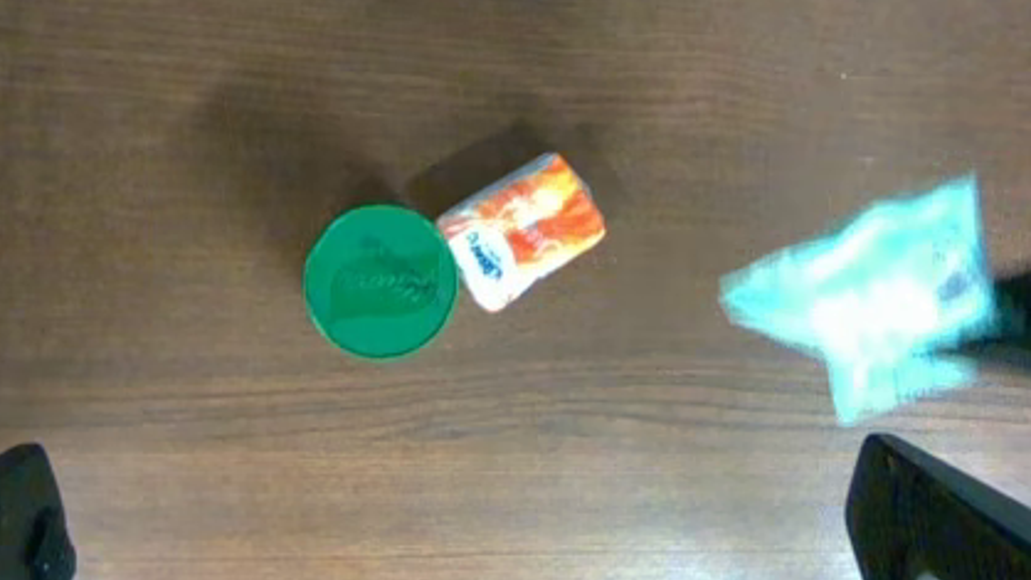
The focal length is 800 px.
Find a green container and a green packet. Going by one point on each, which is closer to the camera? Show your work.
Green container: pixel (378, 265), depth ≈ 34.0 cm
Green packet: pixel (871, 297), depth ≈ 26.7 cm
Depths: 26.7 < 34.0
Answer: green packet
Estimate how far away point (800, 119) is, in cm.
46.0
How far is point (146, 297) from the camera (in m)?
0.405
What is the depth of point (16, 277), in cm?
39.6
